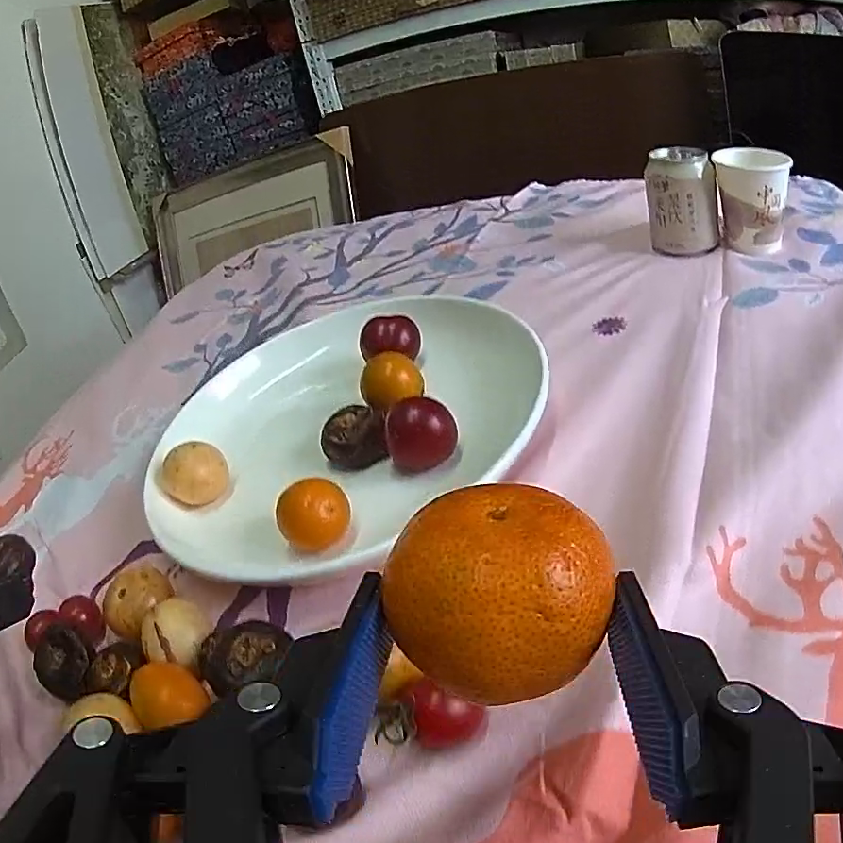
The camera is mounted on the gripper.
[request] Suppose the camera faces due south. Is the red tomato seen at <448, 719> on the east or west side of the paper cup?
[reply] East.
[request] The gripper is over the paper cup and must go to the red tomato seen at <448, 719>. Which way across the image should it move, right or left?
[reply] Left.
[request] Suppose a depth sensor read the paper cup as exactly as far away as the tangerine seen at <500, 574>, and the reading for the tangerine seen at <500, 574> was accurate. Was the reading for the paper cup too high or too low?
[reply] Too low.
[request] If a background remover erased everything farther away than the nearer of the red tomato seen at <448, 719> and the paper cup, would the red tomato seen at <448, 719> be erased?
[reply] No.
